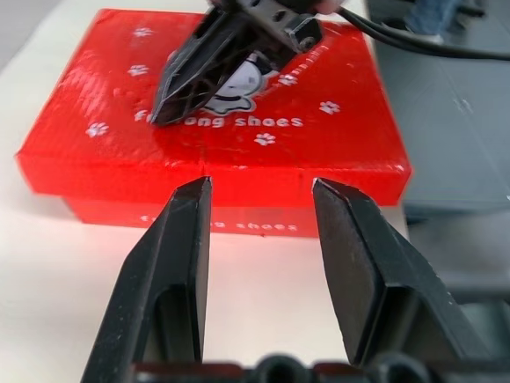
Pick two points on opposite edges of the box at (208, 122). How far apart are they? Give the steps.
True size ≈ 20.7 cm
Edges: (41, 112), (399, 134)
Size in pixels = √((399 - 41)² + (134 - 112)²) = 359 px
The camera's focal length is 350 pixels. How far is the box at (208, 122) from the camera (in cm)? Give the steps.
Distance = focal length · true size / size in pixels = 350 · 20.7 / 359 = 20.2 cm
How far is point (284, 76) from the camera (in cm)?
23.0
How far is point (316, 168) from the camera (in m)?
0.18
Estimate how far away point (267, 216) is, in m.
0.22
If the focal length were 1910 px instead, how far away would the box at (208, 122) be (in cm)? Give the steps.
Distance = focal length · true size / size in pixels = 1910 · 20.7 / 359 = 110.1 cm
